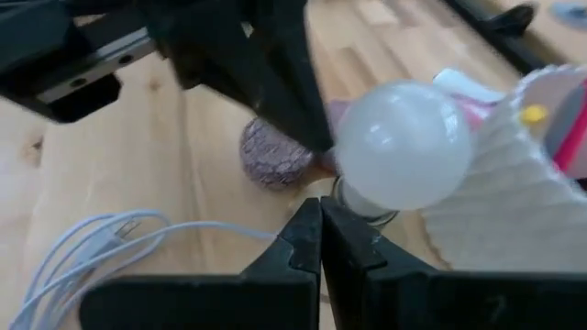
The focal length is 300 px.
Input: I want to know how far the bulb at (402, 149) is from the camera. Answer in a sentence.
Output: Along the camera's viewing axis, the bulb at (402, 149) is 11.8 centimeters out.
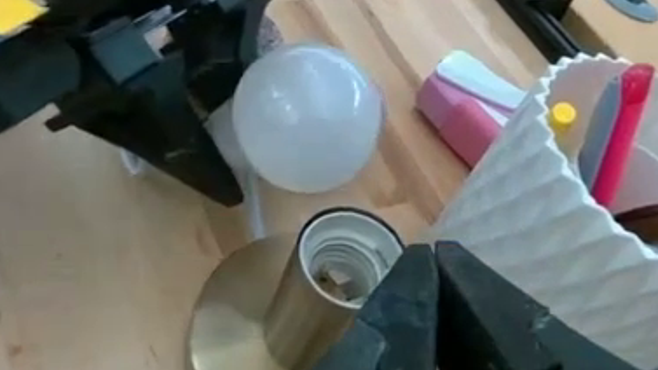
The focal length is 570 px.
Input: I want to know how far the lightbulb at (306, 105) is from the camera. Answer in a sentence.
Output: Along the camera's viewing axis, the lightbulb at (306, 105) is 20.2 centimeters out.
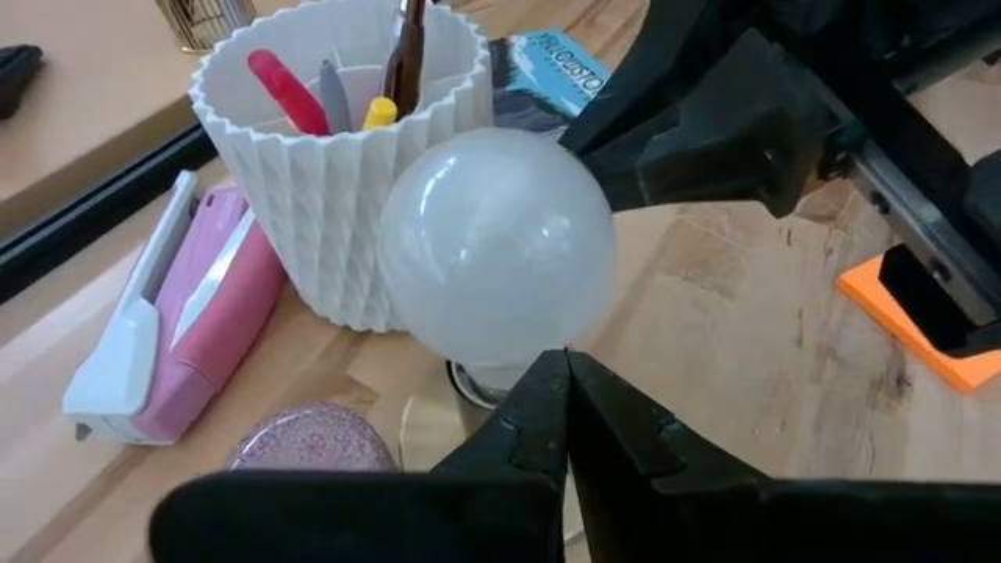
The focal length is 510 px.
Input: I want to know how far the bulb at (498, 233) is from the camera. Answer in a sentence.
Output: Along the camera's viewing axis, the bulb at (498, 233) is 10.5 centimeters out.
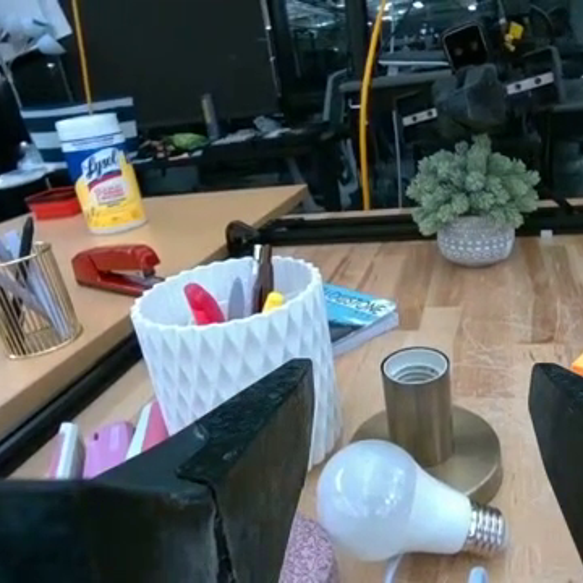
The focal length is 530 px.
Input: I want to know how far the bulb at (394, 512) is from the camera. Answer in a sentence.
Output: Along the camera's viewing axis, the bulb at (394, 512) is 24.0 centimeters out.
